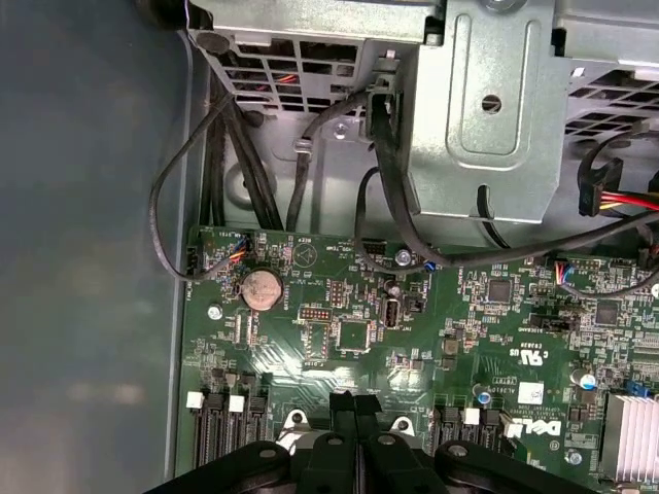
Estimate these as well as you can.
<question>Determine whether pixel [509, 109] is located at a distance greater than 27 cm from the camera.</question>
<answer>no</answer>
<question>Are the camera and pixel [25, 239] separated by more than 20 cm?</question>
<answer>no</answer>
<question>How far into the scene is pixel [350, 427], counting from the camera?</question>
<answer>approx. 12 cm</answer>
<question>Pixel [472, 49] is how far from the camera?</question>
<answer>approx. 12 cm</answer>
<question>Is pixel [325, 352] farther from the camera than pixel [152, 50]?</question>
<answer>yes</answer>
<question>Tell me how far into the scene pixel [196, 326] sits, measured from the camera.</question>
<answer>approx. 21 cm</answer>
